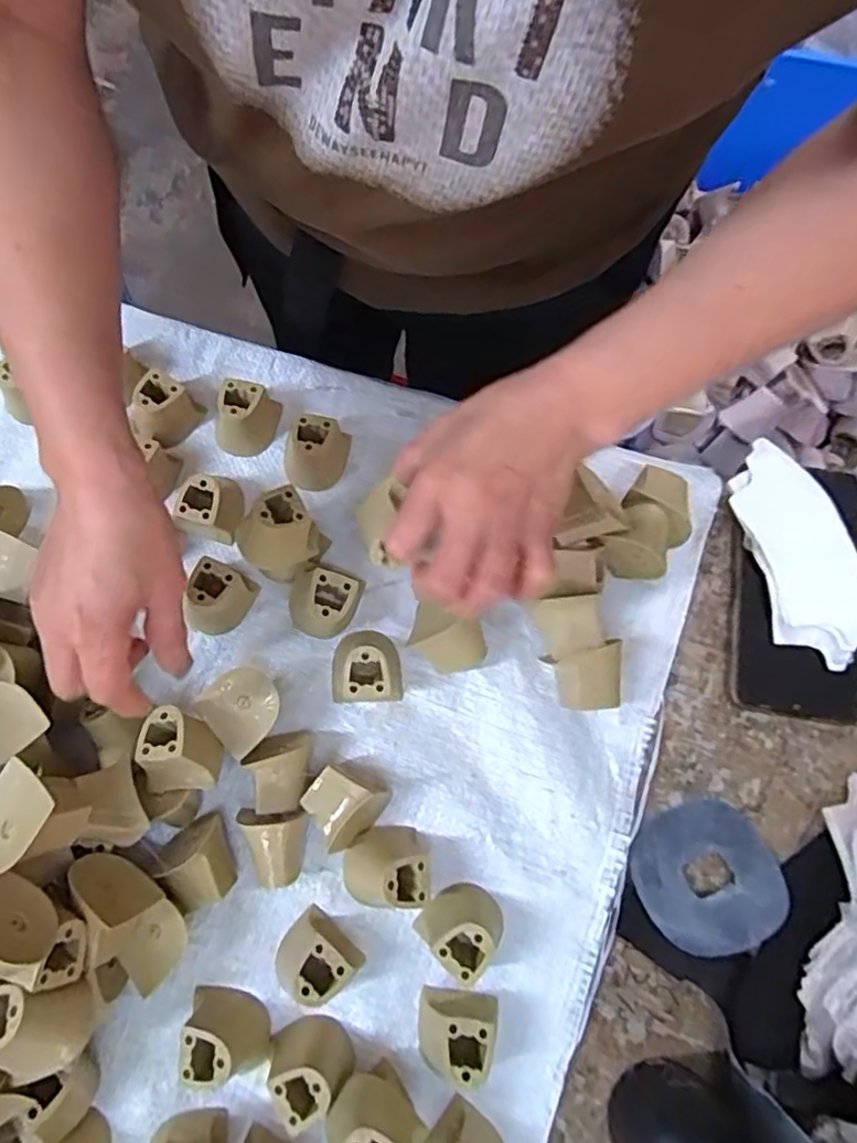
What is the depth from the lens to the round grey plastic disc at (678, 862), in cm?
39.6
